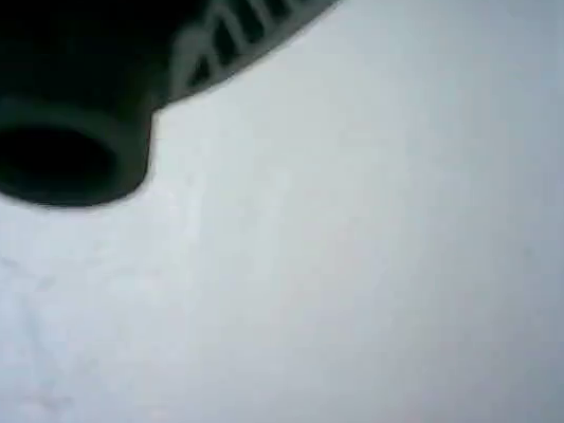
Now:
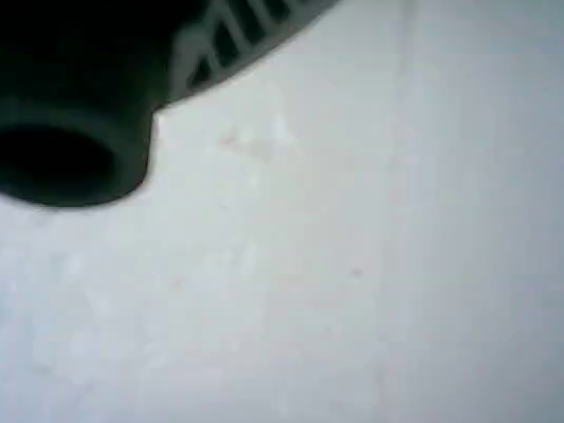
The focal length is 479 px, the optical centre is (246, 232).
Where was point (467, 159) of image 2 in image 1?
[459, 225]
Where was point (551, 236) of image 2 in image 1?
[530, 299]
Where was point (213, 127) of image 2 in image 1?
[243, 178]
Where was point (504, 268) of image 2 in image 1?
[488, 324]
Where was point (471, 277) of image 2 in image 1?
[459, 331]
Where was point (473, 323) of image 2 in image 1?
[459, 373]
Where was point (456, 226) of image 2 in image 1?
[448, 284]
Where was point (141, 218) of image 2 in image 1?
[169, 252]
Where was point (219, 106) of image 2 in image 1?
[251, 161]
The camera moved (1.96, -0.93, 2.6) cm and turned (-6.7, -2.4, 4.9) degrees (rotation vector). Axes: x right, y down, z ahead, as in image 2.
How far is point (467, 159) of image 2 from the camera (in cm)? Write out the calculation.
In image 1: (459, 225)
Lens distortion: small
Without the rotation = (459, 225) rotated by (6.7, 2.4, -4.9) degrees = (482, 148)
Shift in x = 482 − 467 = 15 px
Pixels from centre = 482 − 246 = 236 px
Depth = (focal length × move right − pixels from centre × move ahead) / shift = (479 × 1.96 − 236 × 2.6) / 15 = (938.84 − 613.6) / 15 = 325.24 / 15 = 21.7 cm
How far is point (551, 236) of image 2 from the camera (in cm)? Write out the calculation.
In image 1: (530, 299)
Lens distortion: small
Without the rotation = (530, 299) rotated by (6.7, 2.4, -4.9) degrees = (558, 218)
Shift in y = 218 − 236 = -18 px
Pixels from centre = 218 − 232 = -14 px
Depth = (focal length × move down − pixels from centre × move ahead) / shift = (479 × (-0.93) − (-14) × 2.6) / (-18) = (-445.47 − (-36.4)) / (-18) = -409.07 / (-18) = 22.7 cm
